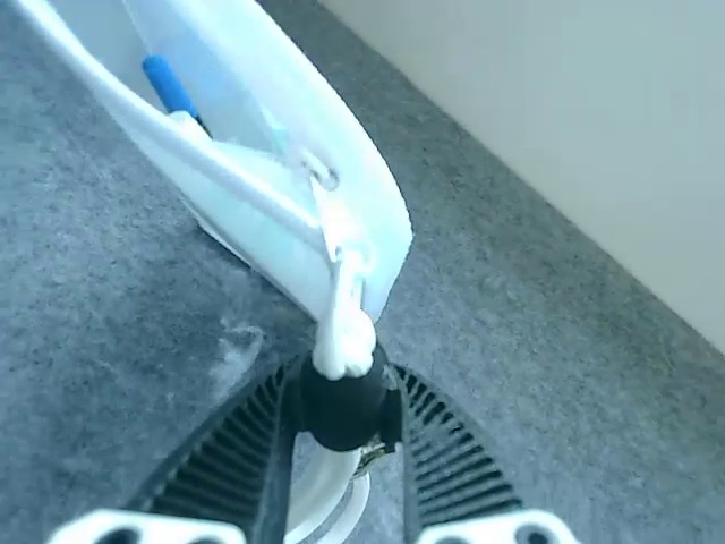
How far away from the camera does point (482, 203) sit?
1.327 feet

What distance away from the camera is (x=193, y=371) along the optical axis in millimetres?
250

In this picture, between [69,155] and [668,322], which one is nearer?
[69,155]

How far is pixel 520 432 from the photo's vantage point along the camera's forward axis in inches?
11.64

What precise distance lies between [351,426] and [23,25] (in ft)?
1.297

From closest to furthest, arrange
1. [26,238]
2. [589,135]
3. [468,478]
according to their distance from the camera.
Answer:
1. [468,478]
2. [26,238]
3. [589,135]

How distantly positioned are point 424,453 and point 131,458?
179 mm

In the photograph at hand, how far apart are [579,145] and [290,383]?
36.8 centimetres

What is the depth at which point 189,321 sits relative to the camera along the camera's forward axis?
264 millimetres

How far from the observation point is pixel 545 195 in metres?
0.439

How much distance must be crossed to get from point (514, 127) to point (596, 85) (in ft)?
0.235

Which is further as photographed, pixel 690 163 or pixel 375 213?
pixel 690 163

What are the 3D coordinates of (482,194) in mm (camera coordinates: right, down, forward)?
(85, -63, 411)

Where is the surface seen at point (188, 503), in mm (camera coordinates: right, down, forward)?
(-28, 35, 77)

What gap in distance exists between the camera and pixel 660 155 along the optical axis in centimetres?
37.1

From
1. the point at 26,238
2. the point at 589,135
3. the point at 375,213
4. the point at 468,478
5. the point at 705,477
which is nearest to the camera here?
the point at 468,478

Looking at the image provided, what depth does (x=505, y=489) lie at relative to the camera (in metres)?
0.081

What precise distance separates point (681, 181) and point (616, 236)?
0.208ft

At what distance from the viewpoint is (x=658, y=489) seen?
0.307 metres

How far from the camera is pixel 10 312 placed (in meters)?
0.240

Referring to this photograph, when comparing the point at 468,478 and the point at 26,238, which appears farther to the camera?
the point at 26,238

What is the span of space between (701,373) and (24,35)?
0.535 meters

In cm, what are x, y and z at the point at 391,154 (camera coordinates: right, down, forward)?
(1.2, -9.2, 40.0)
